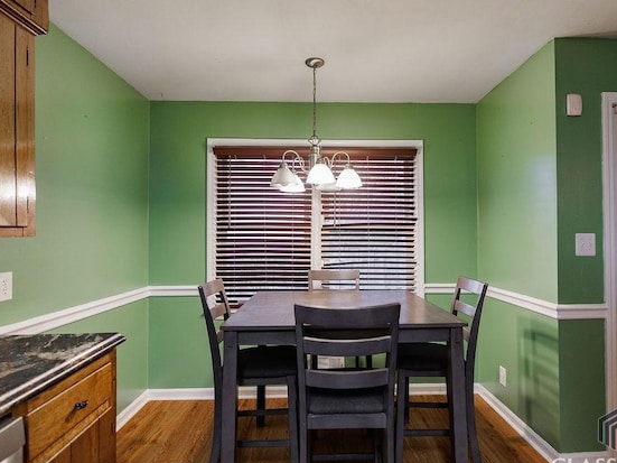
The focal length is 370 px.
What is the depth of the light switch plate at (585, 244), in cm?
213.5
